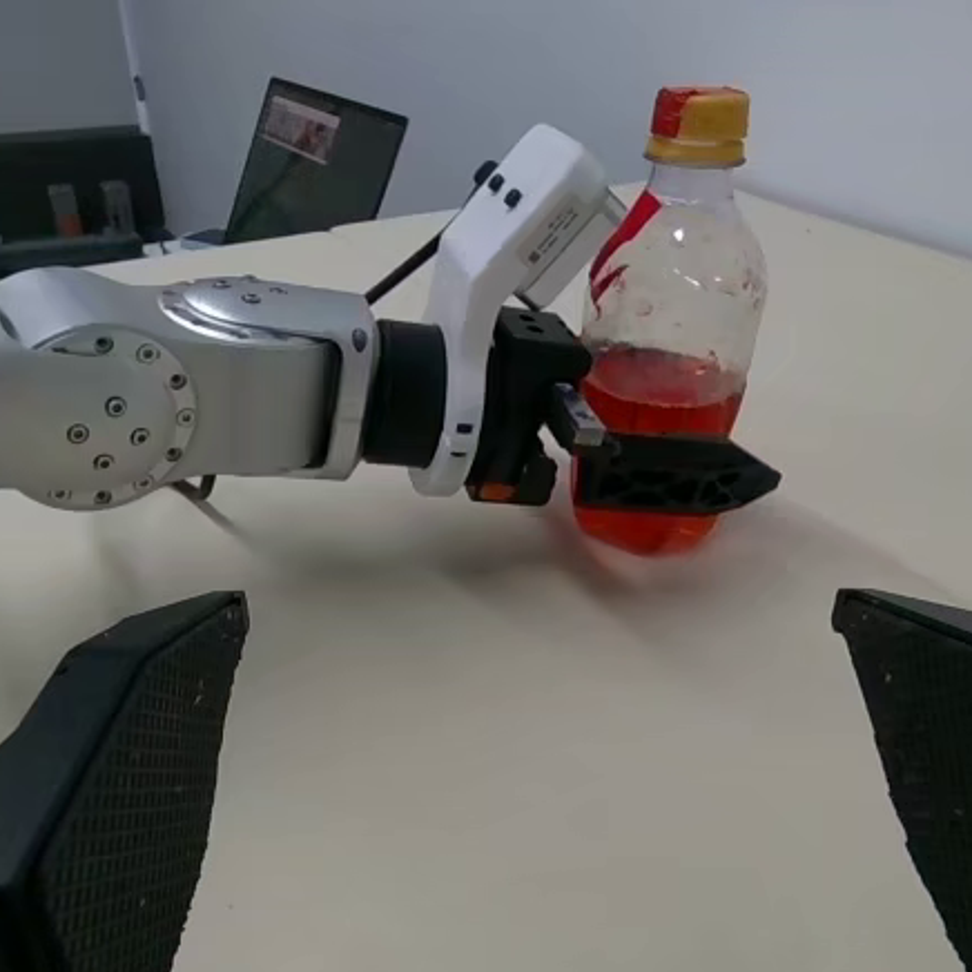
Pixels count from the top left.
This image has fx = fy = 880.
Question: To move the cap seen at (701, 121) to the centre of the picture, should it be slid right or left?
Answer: left

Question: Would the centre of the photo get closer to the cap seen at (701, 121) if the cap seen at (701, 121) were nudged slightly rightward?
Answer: no

